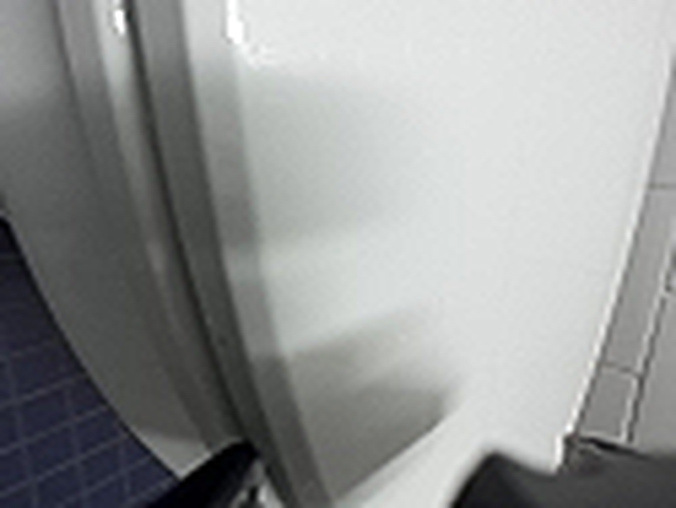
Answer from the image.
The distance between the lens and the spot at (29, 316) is 53 centimetres.
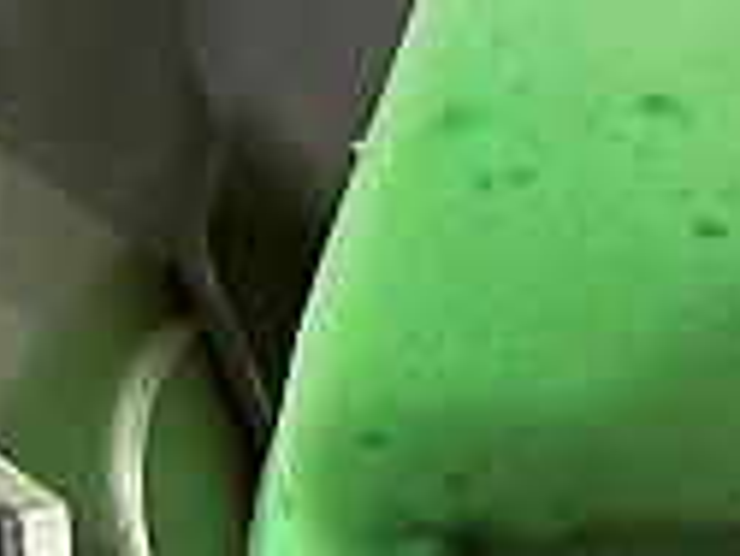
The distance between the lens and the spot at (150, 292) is 15 centimetres.
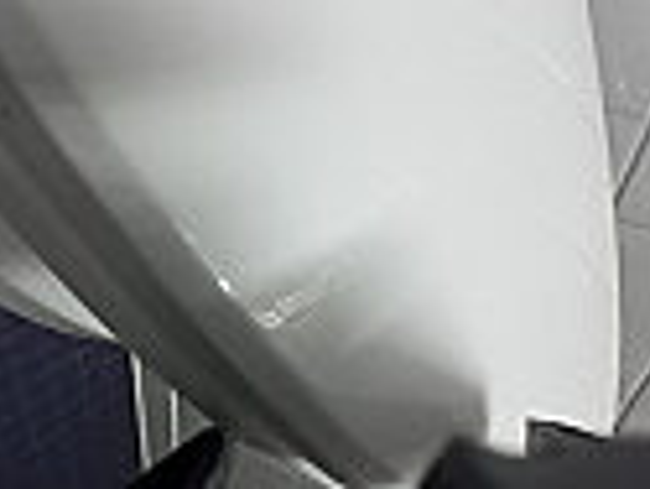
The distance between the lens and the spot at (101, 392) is 94 centimetres.
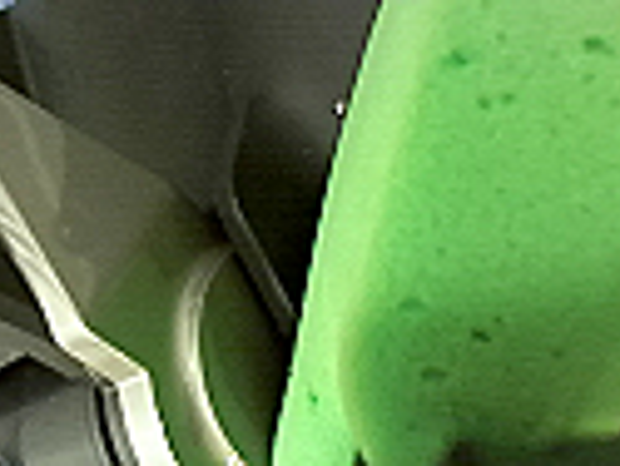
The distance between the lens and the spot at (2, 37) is 35 centimetres.
